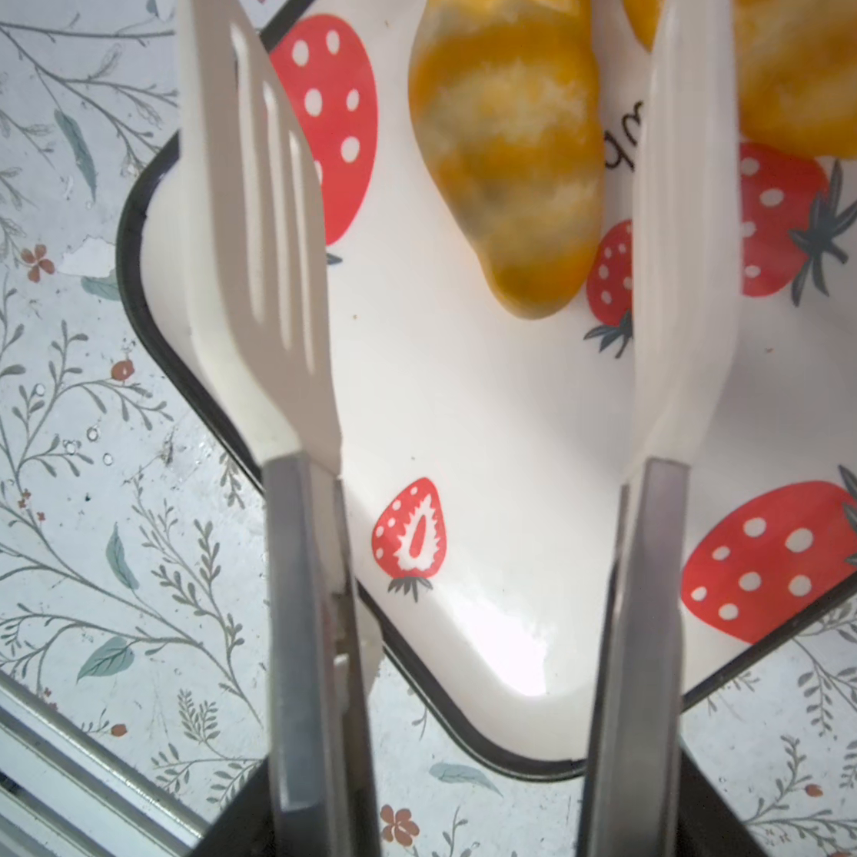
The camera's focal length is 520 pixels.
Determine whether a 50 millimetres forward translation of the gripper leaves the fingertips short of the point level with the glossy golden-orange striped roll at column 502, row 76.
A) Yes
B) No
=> A
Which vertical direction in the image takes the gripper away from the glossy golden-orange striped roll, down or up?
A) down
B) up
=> A
